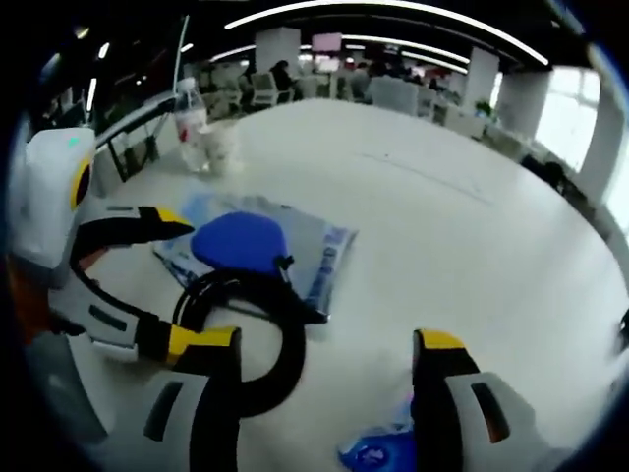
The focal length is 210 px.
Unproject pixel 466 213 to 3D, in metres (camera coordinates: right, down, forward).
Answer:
(0.219, -0.040, 0.266)

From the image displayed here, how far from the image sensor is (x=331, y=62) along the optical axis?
238.8 cm

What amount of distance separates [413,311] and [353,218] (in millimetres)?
125

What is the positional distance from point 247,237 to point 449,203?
0.291 m

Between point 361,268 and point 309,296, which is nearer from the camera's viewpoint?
point 309,296

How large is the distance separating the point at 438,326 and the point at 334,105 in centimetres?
85.4

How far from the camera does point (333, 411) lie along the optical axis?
0.107m

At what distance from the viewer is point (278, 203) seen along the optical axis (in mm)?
257

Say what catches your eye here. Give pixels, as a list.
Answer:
- wrapper [378,452]
- cable [265,324]

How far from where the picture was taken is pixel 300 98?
9.226ft

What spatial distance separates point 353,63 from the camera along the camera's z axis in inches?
99.56

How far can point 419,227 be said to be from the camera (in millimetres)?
237

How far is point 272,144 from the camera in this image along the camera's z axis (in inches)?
15.67

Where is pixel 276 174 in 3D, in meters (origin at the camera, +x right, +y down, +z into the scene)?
(-0.074, -0.101, 0.307)

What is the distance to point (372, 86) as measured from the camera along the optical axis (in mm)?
1605

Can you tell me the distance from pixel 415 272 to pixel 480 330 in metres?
0.093

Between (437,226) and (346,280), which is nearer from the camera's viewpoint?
(346,280)

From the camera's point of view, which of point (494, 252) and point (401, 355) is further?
point (494, 252)
